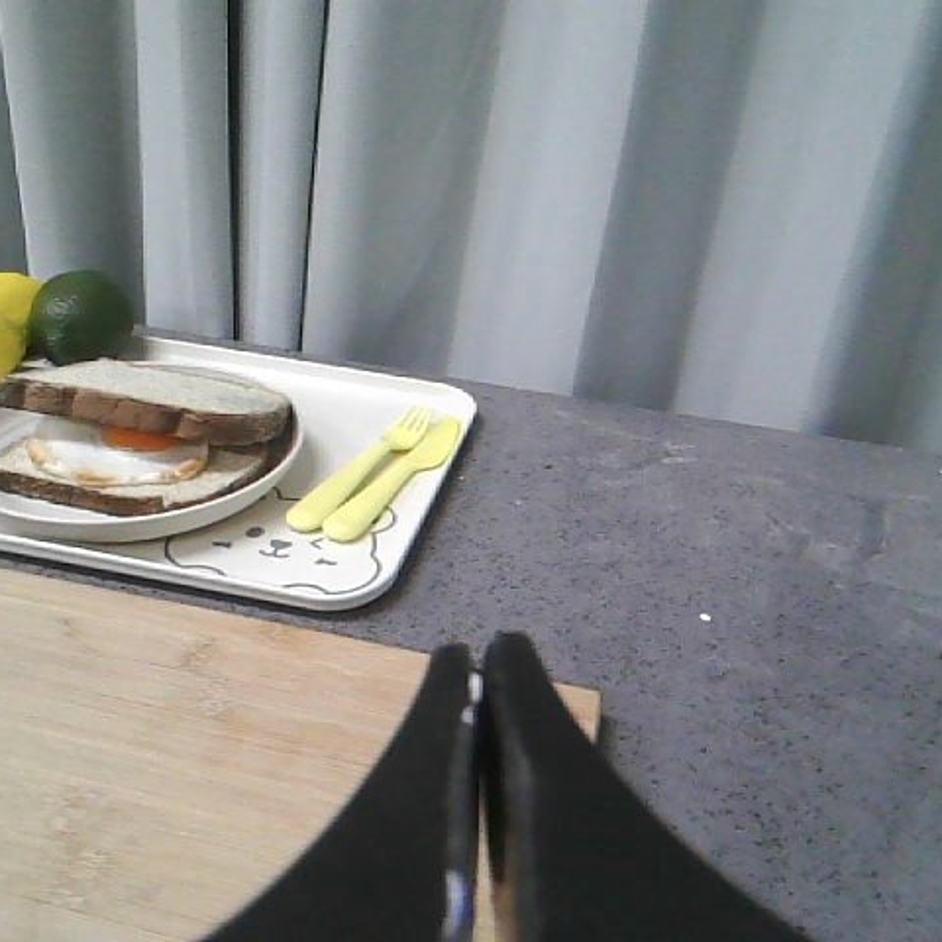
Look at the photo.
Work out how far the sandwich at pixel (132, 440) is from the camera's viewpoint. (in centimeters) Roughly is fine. About 55cm
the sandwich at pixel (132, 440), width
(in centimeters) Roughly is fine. About 14cm
